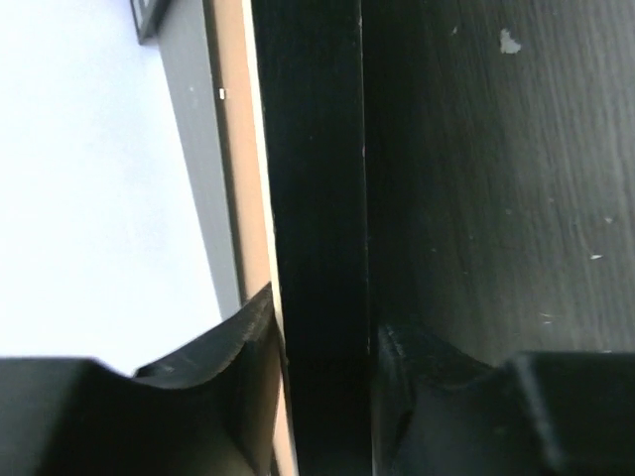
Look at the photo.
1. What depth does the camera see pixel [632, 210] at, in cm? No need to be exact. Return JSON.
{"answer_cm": 13}
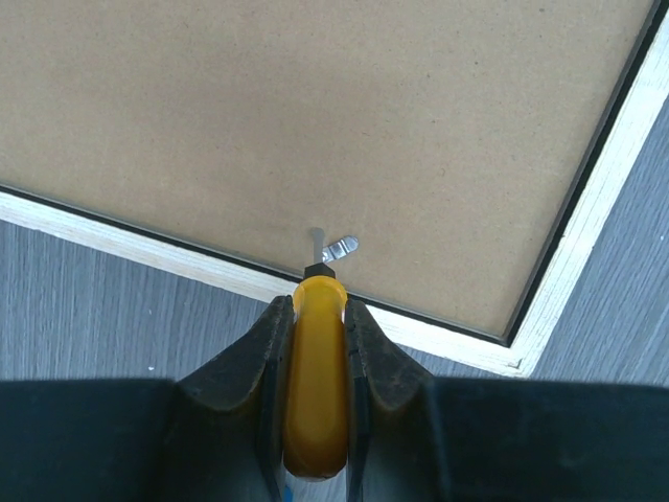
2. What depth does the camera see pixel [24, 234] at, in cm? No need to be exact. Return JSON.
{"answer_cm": 25}
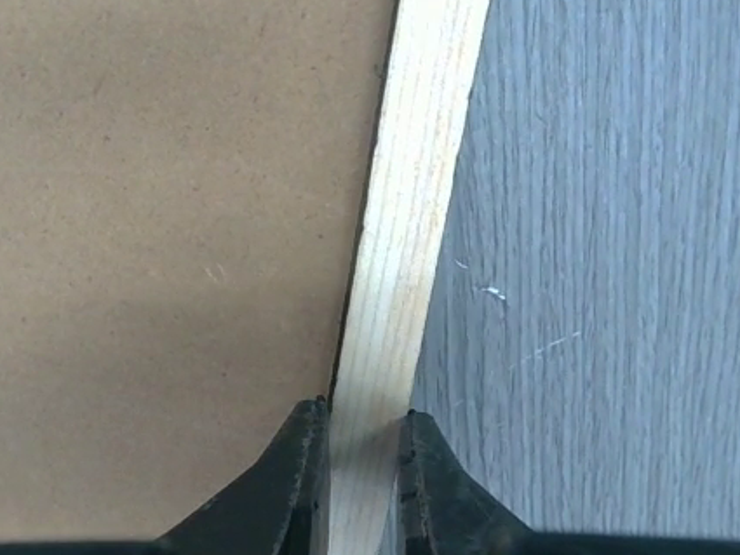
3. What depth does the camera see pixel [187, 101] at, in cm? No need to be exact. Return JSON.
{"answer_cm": 16}
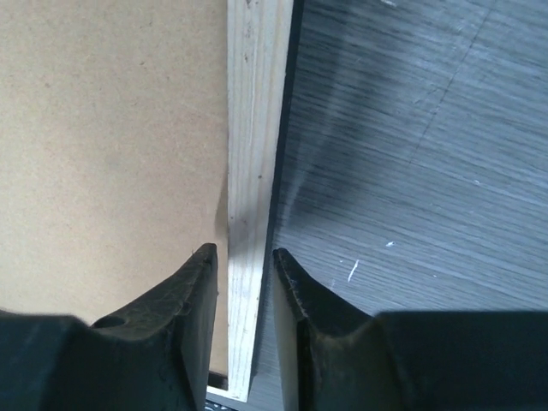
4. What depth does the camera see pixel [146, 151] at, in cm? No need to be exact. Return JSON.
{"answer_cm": 13}
